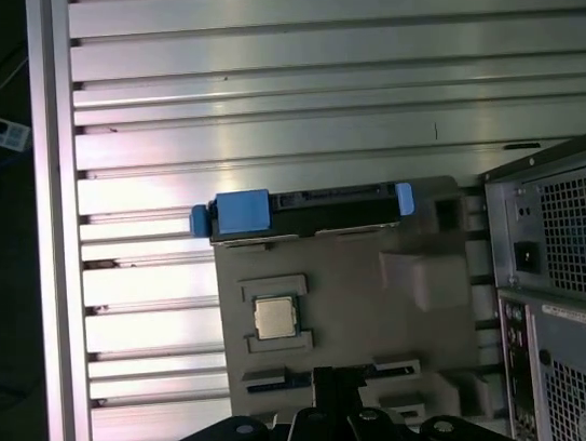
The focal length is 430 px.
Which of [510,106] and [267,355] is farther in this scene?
[510,106]

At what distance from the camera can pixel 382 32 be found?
1.275 ft

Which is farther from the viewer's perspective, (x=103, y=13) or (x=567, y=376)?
(x=103, y=13)

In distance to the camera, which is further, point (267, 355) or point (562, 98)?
point (562, 98)

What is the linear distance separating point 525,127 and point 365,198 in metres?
0.25

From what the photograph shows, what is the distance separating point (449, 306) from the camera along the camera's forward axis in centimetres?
23.1

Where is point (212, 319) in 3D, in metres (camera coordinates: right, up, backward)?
(-0.071, -0.086, -0.377)

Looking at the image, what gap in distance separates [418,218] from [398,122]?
9.0cm

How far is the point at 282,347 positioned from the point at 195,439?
265mm

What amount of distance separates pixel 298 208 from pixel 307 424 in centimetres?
13.2

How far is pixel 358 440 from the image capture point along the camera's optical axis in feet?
0.33

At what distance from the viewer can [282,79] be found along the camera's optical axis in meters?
0.39

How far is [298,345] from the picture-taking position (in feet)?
1.17

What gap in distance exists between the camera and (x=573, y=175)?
10.66 inches

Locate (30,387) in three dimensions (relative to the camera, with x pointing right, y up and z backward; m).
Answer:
(-0.721, -0.459, -1.188)

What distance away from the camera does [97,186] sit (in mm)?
384

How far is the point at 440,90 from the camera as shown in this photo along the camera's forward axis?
1.265 feet

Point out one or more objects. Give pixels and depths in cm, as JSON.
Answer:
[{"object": "chip", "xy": [274, 318], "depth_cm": 35.6}]
